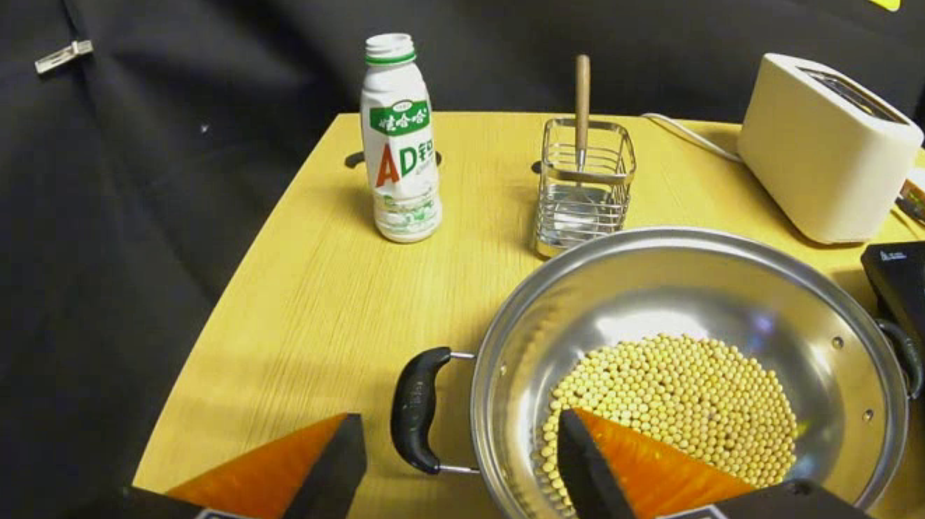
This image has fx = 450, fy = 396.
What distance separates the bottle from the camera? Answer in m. 0.334 metres
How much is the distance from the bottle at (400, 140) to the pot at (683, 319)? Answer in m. 0.262 metres
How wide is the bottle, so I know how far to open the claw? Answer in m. 0.057 metres
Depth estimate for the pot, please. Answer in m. 0.291 metres
